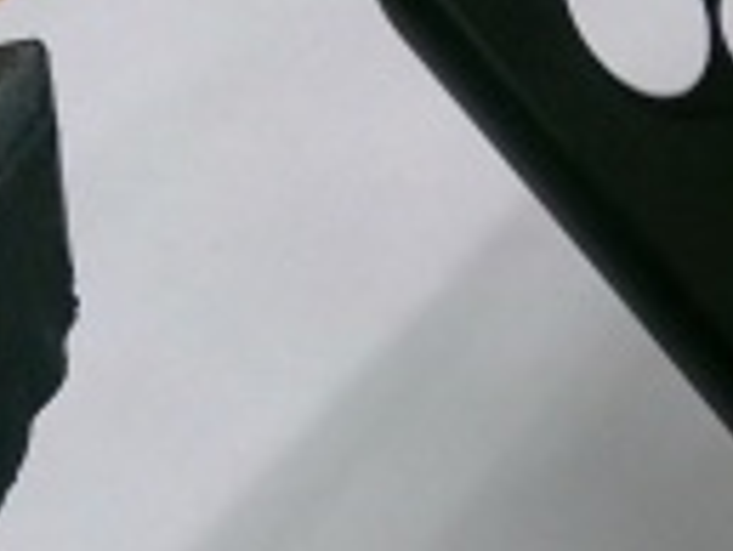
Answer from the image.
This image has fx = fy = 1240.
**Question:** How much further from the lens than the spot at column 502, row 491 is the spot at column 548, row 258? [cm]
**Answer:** 5.3 centimeters

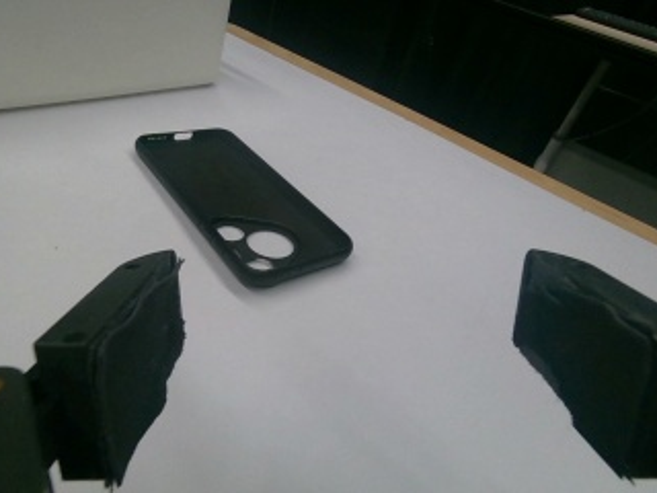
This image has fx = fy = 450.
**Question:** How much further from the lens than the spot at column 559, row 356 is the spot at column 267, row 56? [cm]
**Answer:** 47.8 centimeters

